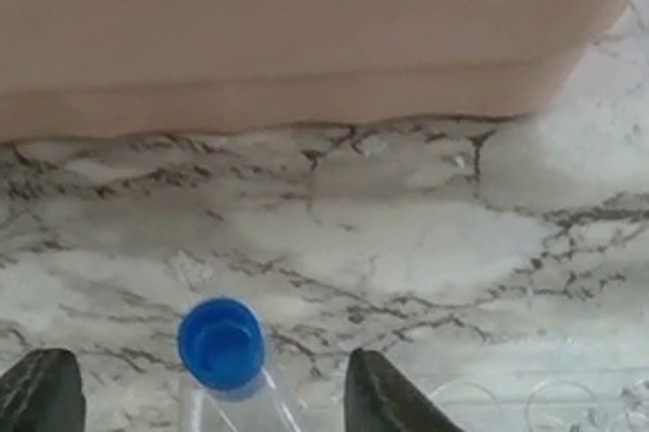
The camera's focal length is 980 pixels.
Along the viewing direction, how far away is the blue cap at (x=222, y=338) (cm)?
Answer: 14.4cm
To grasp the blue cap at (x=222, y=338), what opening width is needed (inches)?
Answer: 0.5in
